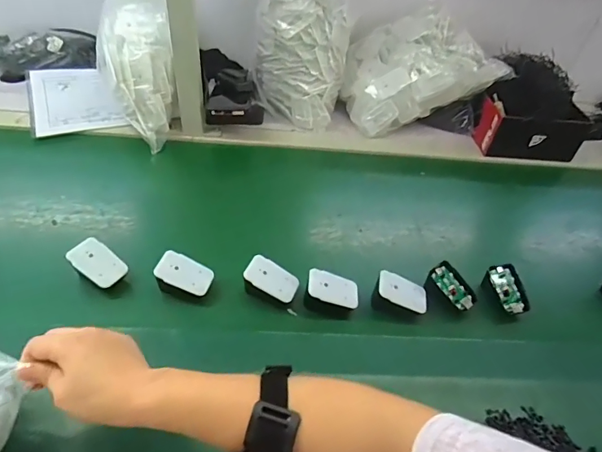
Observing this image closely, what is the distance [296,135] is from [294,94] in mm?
78

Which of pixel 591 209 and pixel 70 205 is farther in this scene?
pixel 591 209

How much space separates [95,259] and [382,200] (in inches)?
19.74

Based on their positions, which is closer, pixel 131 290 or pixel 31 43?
pixel 131 290

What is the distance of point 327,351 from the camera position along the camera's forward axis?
54.3 centimetres

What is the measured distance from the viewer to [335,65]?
771 mm

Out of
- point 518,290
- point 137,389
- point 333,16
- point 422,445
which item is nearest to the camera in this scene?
point 422,445

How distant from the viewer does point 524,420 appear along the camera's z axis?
471 mm

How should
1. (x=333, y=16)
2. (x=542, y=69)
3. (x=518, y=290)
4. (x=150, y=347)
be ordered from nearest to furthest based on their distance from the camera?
(x=150, y=347) → (x=518, y=290) → (x=333, y=16) → (x=542, y=69)

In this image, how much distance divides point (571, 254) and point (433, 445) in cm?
59.1

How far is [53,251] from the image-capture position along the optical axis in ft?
1.914

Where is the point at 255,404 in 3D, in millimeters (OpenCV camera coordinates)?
(-33, 130, 310)

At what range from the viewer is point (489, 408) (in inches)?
18.93

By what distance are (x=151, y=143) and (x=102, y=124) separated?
0.392 ft

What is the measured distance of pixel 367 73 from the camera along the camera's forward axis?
0.812m

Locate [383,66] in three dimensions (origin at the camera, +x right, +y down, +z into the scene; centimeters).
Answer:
(15.6, -30.3, 80.4)

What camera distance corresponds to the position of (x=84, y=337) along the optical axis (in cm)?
33.9

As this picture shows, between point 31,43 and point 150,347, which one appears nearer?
point 150,347

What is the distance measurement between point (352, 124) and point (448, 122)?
0.193 m

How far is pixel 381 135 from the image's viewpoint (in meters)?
0.822

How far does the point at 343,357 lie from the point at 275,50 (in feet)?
1.810

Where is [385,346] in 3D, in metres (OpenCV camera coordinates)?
(0.108, 0.153, 0.543)

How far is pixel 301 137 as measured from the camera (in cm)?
83.1
